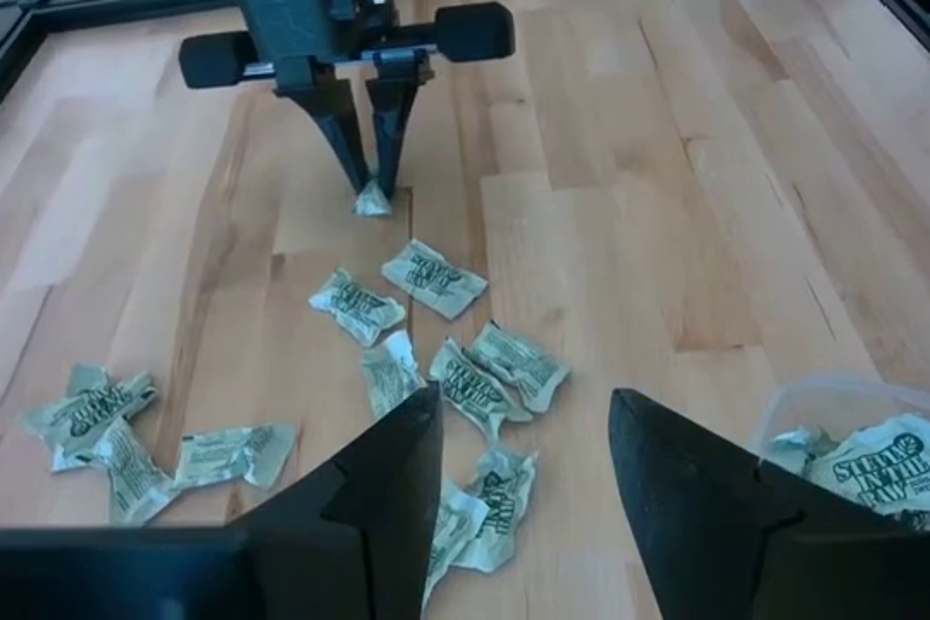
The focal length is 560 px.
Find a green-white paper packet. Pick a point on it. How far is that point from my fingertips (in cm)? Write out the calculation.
Where the fingertips would meet: pixel (528, 412), depth ~ 11.0 cm
Green-white paper packet: pixel (365, 312), depth ~ 30.1 cm
Ahead = object depth - fingertip depth = 30.1 - 11.0 = 19.1 cm
Right of the fingertips ~ -7.0 cm
Down from the fingertips ~ -2.0 cm
Distance = sqrt(ahead**2 + right**2 + down**2) = sqrt(19.1**2 + (-7.0)**2 + (-2.0)**2) = 20.4 cm
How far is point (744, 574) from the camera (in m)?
0.063
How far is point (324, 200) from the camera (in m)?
0.362
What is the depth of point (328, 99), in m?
0.322
